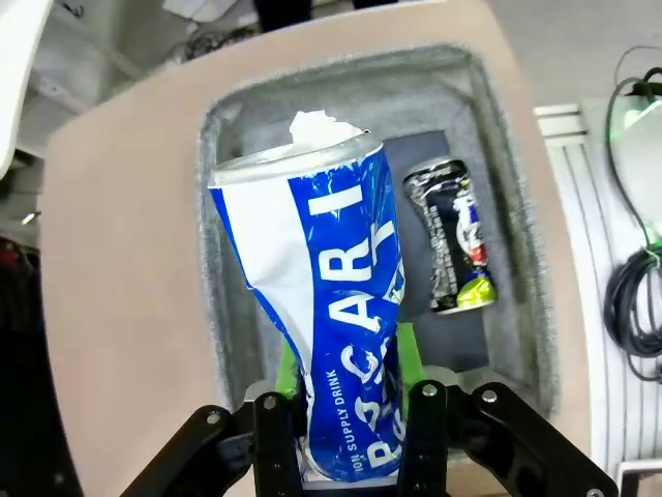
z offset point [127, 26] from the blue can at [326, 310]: 147.7 centimetres
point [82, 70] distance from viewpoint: 128.2 centimetres
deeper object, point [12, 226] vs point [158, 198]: point [12, 226]
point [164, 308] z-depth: 34.3 centimetres
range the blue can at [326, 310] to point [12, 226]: 189.5 centimetres
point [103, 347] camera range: 35.4 centimetres
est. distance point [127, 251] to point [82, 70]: 154.8 centimetres
